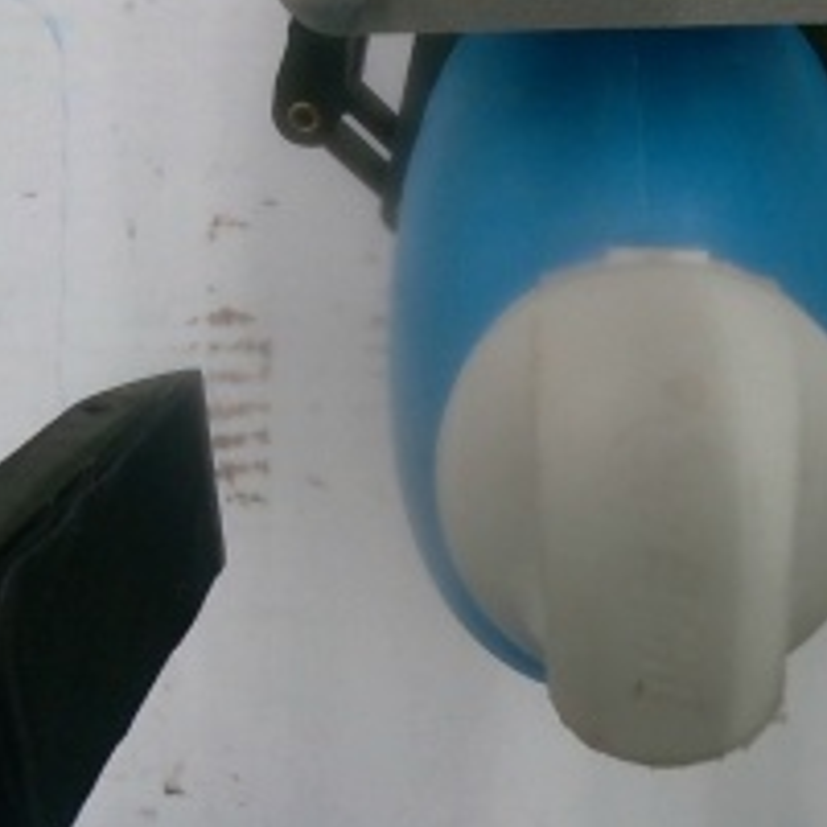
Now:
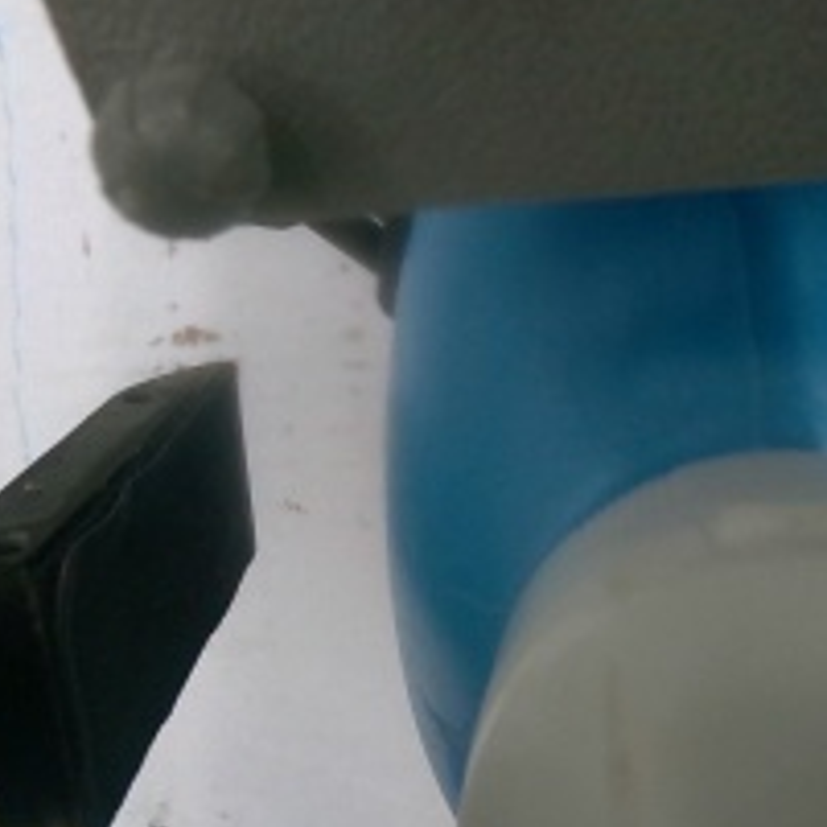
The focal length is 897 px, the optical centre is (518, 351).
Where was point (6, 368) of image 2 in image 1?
[50, 341]
